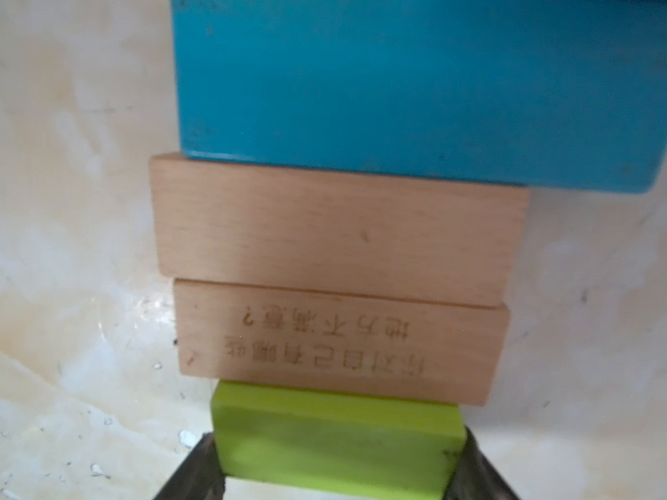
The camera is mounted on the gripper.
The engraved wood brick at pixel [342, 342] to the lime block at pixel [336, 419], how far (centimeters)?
1.8

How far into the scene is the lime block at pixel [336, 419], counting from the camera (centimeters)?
7.8

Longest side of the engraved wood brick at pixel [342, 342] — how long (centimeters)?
7.4

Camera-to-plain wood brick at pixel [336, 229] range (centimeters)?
6.7

